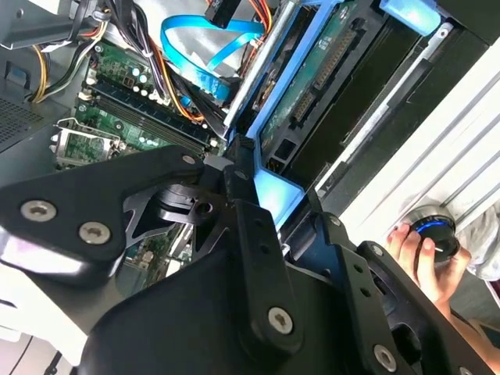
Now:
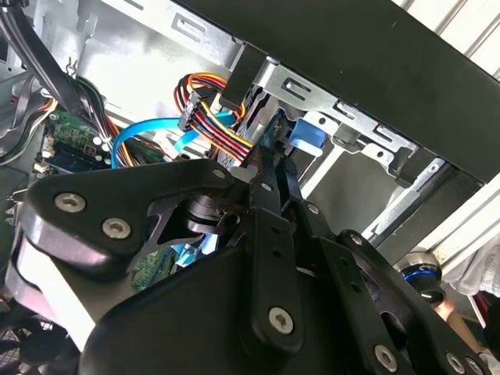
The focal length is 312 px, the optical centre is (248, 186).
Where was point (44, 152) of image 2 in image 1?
[88, 80]
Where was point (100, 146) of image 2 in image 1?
[138, 77]
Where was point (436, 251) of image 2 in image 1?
[450, 206]
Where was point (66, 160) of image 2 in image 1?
[107, 88]
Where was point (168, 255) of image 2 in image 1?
hidden
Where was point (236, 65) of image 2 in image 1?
out of view
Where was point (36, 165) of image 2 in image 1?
[80, 93]
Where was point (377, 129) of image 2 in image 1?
out of view
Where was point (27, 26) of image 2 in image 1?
out of view
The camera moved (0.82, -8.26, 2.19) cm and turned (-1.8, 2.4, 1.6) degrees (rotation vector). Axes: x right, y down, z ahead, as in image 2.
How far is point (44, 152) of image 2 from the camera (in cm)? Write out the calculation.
In image 1: (88, 80)
Lens distortion: small
Without the rotation = (88, 80) rotated by (1.8, -2.4, -1.6) degrees = (66, 71)
Disparity in y = 71 - 152 = -81 px
Pixels from centre = 71 - 186 = -115 px
Depth = (focal length * move down - pixels from centre * move ahead) / disparity = (312 * (-8.26) - (-115) * 2.19) / (-81) = (-2577.12 - (-251.85)) / (-81) = -2325.27 / (-81) = 28.7 cm
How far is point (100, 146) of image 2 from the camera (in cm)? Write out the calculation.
In image 1: (138, 77)
Lens distortion: small
Without the rotation = (138, 77) rotated by (1.8, -2.4, -1.6) degrees = (118, 67)
Disparity in y = 67 - 146 = -79 px
Pixels from centre = 67 - 186 = -119 px
Depth = (focal length * move down - pixels from centre * move ahead) / disparity = (312 * (-8.26) - (-119) * 2.19) / (-79) = (-2577.12 - (-260.61)) / (-79) = -2316.51 / (-79) = 29.3 cm
